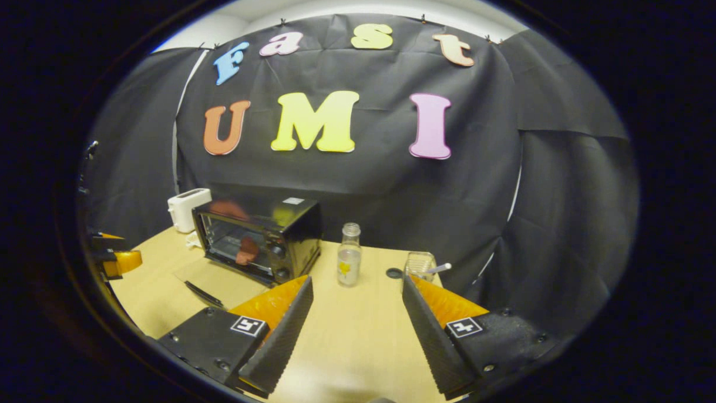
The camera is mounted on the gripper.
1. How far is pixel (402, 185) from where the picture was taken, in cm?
Roughly 69.1 cm.
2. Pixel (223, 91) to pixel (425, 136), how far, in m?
Roughly 1.032 m.
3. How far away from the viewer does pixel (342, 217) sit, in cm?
Roughly 76.2 cm.
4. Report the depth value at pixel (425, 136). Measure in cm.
Roughly 62.3 cm.
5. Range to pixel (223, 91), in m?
Roughly 0.625 m.
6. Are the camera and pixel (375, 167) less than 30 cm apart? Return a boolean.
False
